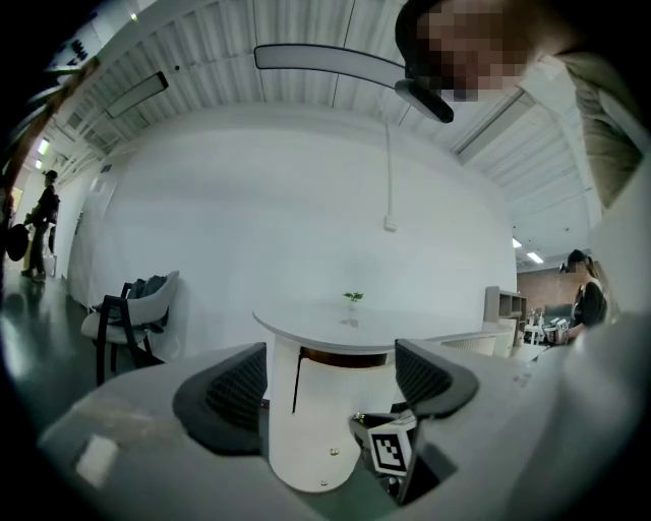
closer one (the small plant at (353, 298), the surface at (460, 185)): the small plant at (353, 298)
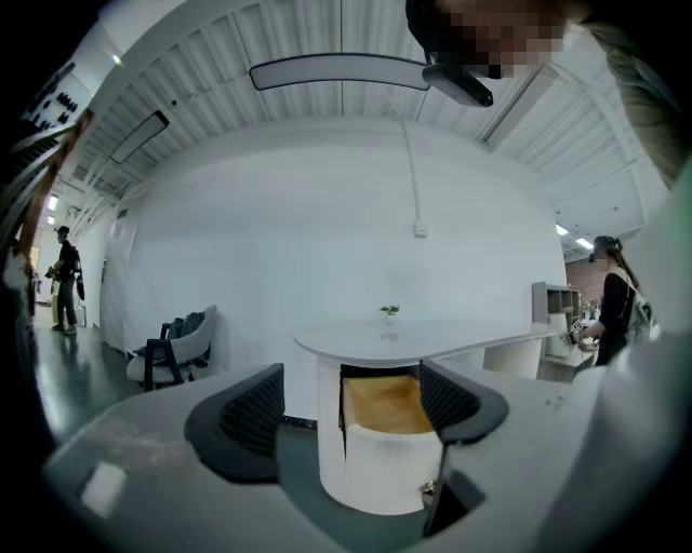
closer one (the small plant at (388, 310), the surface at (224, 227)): the small plant at (388, 310)
